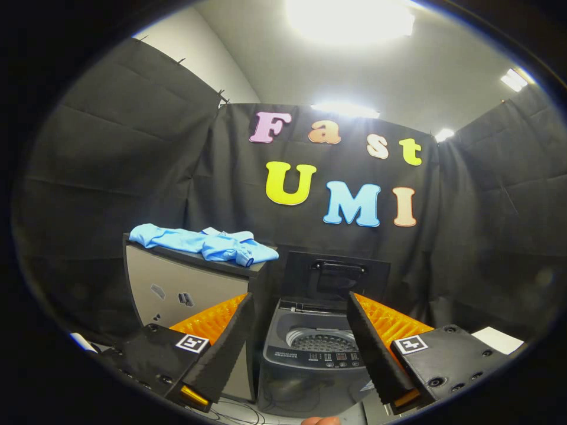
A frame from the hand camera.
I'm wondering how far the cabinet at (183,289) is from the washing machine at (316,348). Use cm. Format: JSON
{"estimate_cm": 42.3}

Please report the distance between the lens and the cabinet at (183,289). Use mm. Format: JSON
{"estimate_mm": 356}

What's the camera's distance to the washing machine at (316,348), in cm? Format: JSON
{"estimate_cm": 43.4}

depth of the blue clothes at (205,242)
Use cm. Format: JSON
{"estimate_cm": 36.6}

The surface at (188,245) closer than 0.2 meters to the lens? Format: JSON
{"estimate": false}

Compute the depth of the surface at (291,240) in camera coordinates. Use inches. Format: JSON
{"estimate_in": 45.3}

